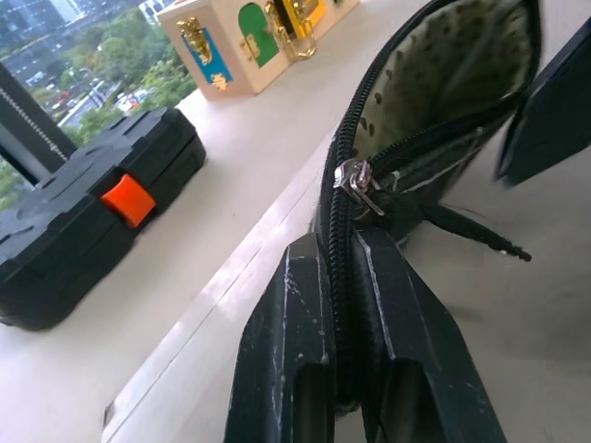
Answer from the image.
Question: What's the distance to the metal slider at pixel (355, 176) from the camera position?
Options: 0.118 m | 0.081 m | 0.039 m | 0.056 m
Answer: 0.081 m

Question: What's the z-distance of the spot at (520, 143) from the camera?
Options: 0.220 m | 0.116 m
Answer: 0.116 m

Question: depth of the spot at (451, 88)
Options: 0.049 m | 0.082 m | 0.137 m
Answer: 0.137 m

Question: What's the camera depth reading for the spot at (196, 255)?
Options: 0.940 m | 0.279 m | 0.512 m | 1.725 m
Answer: 0.279 m

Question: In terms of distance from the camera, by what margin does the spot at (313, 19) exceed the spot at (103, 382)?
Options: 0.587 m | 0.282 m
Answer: 0.282 m

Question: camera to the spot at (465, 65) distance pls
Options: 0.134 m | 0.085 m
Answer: 0.134 m

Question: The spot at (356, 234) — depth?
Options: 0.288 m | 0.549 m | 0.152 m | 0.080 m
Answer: 0.080 m

